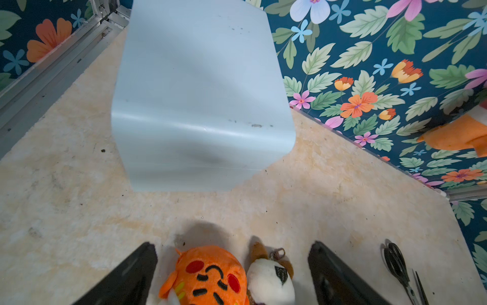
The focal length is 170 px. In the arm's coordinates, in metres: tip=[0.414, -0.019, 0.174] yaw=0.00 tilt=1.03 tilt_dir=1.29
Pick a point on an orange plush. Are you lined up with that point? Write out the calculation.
Orange plush: at (208, 277)
Going straight down, the gripper lands at: (189, 251)
Gap right in the picture ≈ 0.018 m
Gap up in the picture ≈ -0.022 m
Picture right, in the arm's axes = (cos(yaw), sin(yaw)) = (cos(0.00), sin(0.00)) = (1.000, 0.000)
Picture up, in the arm's axes = (-sin(yaw), cos(yaw)) = (0.000, 1.000)
Move = gap right × picture right + gap up × picture up = 0.018 × (1.000, 0.000) + (-0.022) × (0.000, 1.000) = (0.018, -0.022) m
Target = tip + move = (0.414, -0.019) + (0.018, -0.022) = (0.432, -0.041) m
Distance to move = √(0.018² + (-0.022)²) = 0.028 m
Lined up (within 0.02 m)? 0.028 ≥ 0.02, so no
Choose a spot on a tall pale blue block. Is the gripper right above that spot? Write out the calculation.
Tall pale blue block: at (200, 92)
Going straight down, the gripper lands at: (189, 251)
Gap right in the picture ≈ -0.031 m (measured parallel to the ground, though from here the point appears right of the landing spot)
Gap up in the picture ≈ 0.090 m
Picture right, in the arm's axes = (cos(yaw), sin(yaw)) = (cos(0.00), sin(0.00)) = (1.000, 0.000)
Picture up, in the arm's axes = (-sin(yaw), cos(yaw)) = (0.000, 1.000)
Move = gap right × picture right + gap up × picture up = -0.031 × (1.000, 0.000) + 0.090 × (0.000, 1.000) = (-0.031, 0.090) m
Target = tip + move = (0.414, -0.019) + (-0.031, 0.090) = (0.383, 0.071) m
Distance to move = √((-0.031)² + 0.090²) = 0.095 m
Lined up (within 0.02 m)? 0.095 ≥ 0.02, so no
